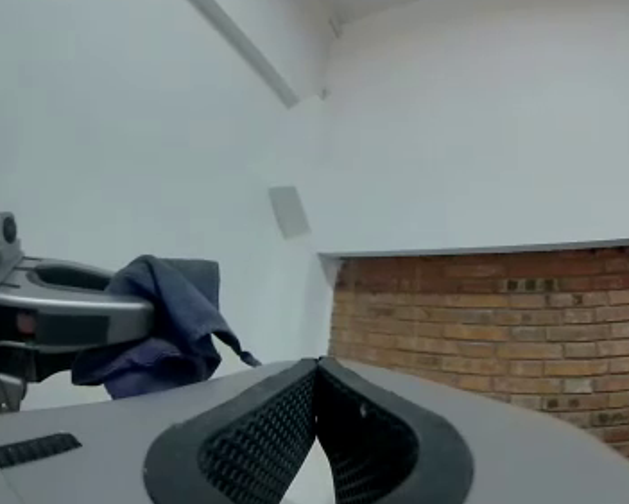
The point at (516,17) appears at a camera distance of 925 mm.
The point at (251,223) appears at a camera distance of 1071 mm.
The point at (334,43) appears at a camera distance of 1596 mm.
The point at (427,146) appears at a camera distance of 1040 mm.
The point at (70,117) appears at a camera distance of 520 mm.
